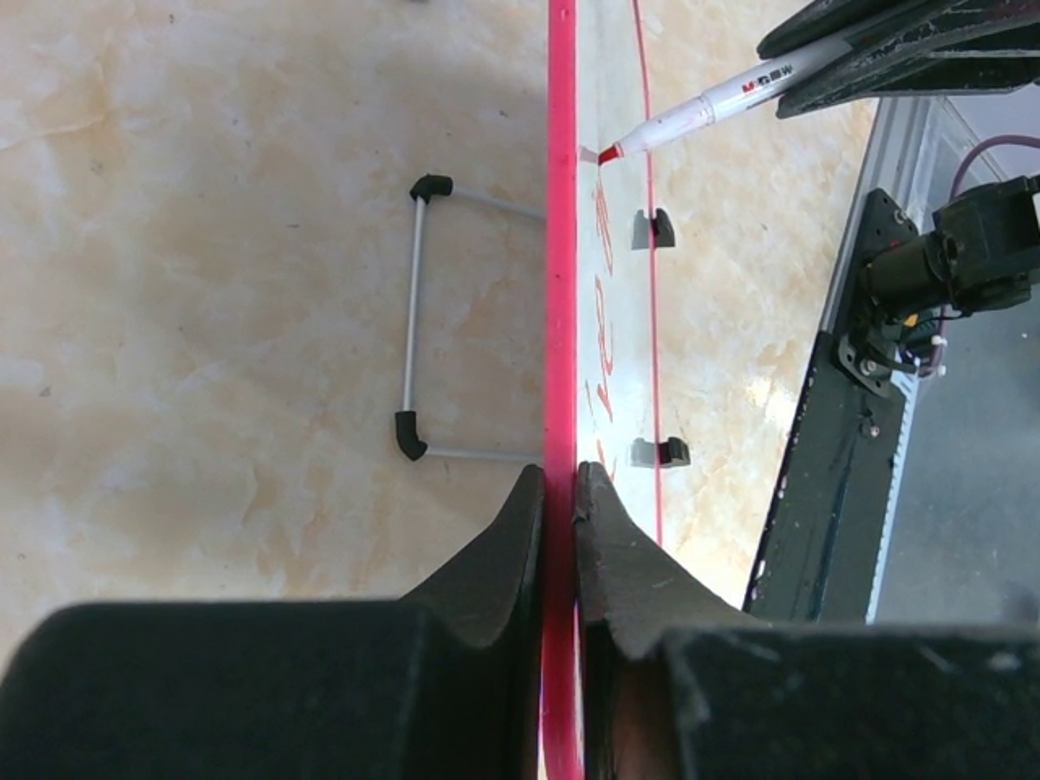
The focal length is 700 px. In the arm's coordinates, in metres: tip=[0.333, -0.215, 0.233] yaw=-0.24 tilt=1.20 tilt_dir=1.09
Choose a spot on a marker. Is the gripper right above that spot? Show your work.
Marker: at (784, 72)
Going straight down, the gripper lands at: (326, 534)
Error right in the picture ~ 0.063 m
Error up in the picture ~ 0.119 m
Picture right, in the arm's axes = (cos(yaw), sin(yaw)) = (cos(-0.24), sin(-0.24)) = (0.971, -0.238)
Picture up, in the arm's axes = (-sin(yaw), cos(yaw)) = (0.238, 0.971)
Move = error right * picture right + error up * picture up = 0.063 * (0.971, -0.238) + 0.119 * (0.238, 0.971) = (0.089, 0.101) m
Target = tip + move = (0.333, -0.215) + (0.089, 0.101) = (0.422, -0.114) m
Distance to move = sqrt(0.089**2 + 0.101**2) = 0.135 m
Lined up (within 0.02 m)? 0.135 >= 0.02, so no
